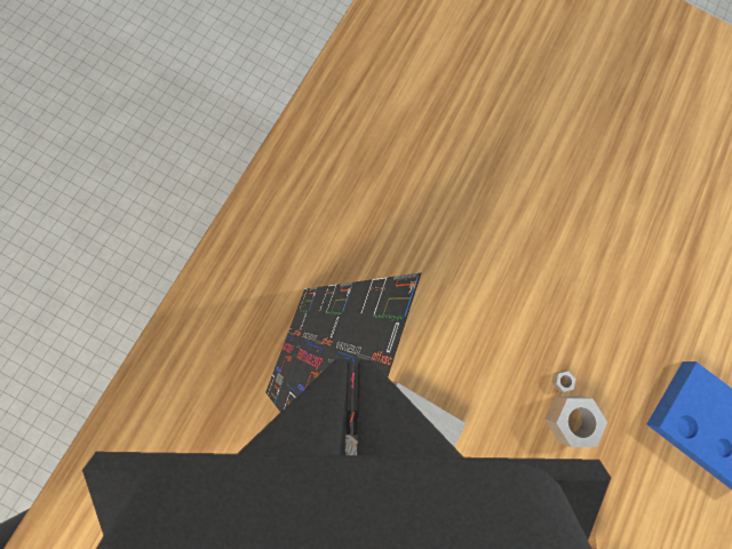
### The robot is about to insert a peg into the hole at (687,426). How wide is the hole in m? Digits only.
0.019

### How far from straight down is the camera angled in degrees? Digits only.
11

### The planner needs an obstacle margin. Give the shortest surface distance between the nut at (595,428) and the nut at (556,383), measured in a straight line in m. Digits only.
0.004

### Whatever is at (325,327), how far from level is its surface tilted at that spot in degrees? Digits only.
72

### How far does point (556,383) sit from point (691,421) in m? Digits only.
0.122

